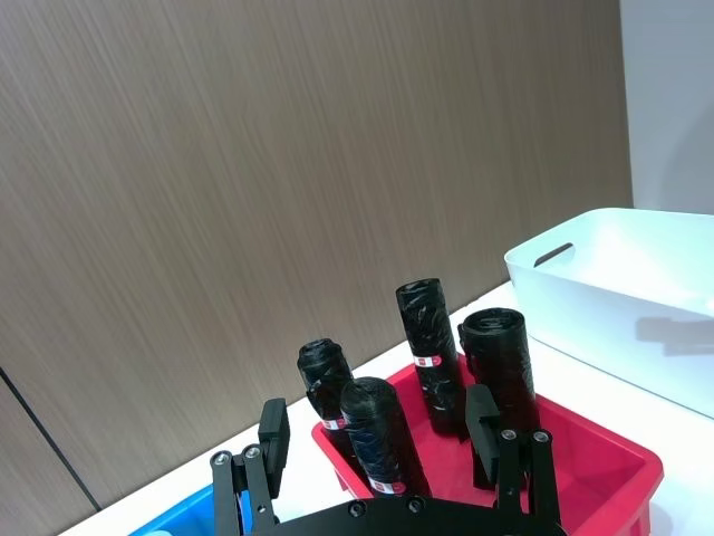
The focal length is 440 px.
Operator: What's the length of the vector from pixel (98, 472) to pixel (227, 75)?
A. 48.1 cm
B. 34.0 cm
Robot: A
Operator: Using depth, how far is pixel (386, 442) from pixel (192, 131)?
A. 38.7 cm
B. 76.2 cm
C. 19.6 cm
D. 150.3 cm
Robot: A
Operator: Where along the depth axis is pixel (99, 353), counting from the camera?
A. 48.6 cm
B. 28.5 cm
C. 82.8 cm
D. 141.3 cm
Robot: A
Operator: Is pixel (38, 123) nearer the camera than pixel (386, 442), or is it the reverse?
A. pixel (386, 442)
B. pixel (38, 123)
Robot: A
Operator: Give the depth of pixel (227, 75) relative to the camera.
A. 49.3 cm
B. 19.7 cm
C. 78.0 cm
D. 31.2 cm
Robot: A
